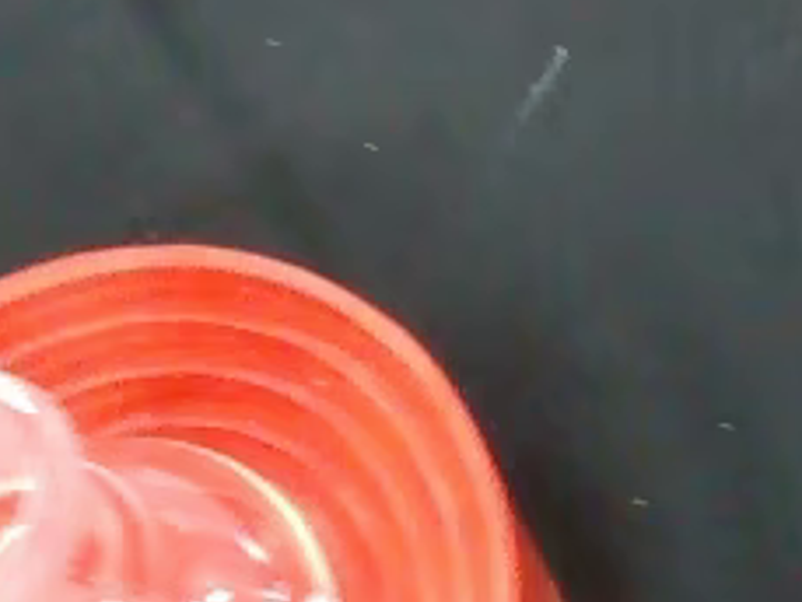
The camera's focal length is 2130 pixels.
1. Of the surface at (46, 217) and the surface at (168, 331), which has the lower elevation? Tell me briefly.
Of the surface at (46, 217) and the surface at (168, 331), the surface at (46, 217) is lower.
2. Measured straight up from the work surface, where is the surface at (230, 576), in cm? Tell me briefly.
Relative to the work surface, the height of the surface at (230, 576) is 5.3cm.
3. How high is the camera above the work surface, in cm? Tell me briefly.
The lens's height over the work surface is 27.6cm.
